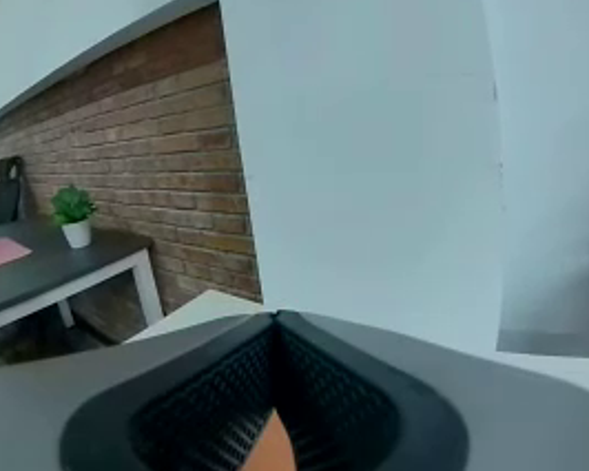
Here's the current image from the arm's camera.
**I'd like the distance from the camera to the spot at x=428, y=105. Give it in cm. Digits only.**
38.1

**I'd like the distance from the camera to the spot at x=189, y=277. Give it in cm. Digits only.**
112.4

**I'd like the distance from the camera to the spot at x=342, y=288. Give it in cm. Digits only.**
56.2

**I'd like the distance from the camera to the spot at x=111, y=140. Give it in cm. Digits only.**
111.4

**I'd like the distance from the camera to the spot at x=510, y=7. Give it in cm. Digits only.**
40.7

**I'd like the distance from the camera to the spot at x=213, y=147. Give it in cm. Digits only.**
85.6

